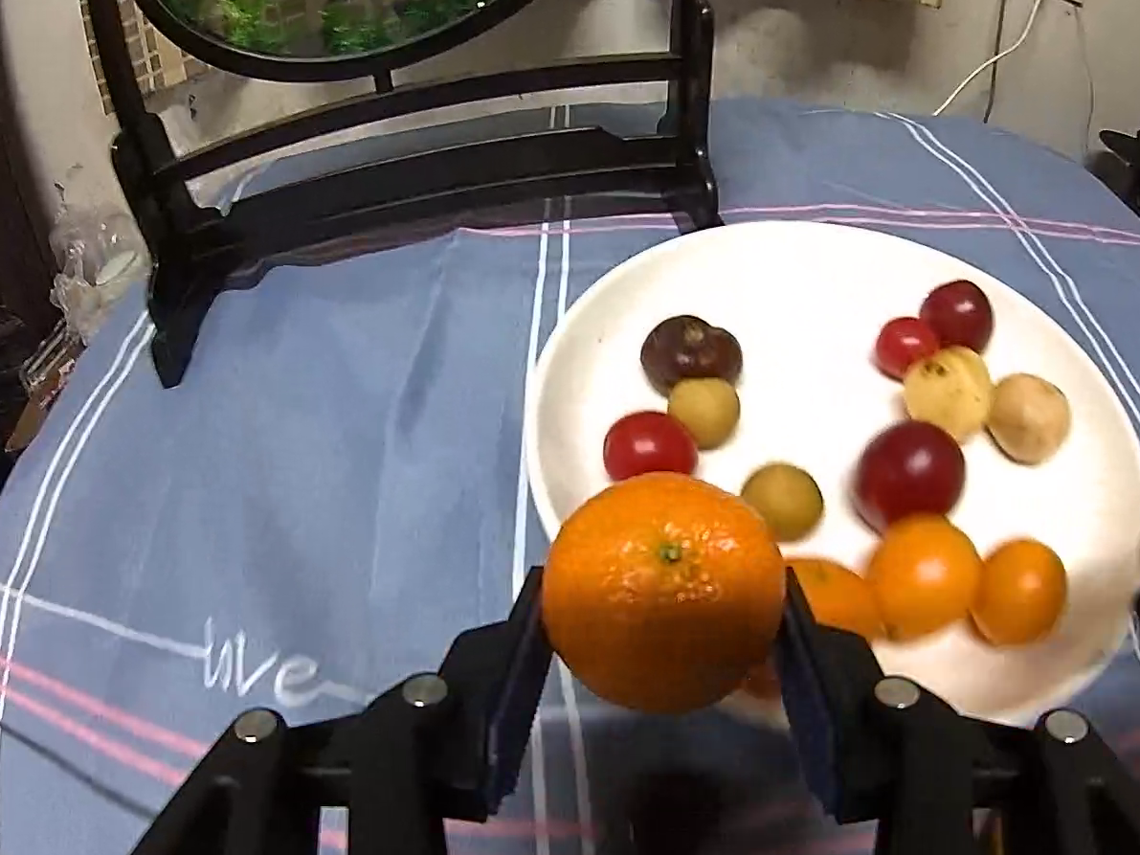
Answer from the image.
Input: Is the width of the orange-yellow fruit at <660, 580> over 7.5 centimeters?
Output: No
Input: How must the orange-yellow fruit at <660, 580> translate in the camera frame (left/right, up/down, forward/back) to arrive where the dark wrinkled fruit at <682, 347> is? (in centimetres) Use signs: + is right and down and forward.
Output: [+0.9, -5.7, +14.2]
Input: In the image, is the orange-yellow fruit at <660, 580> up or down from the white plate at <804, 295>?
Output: down
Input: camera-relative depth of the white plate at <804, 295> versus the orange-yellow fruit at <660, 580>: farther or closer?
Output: farther
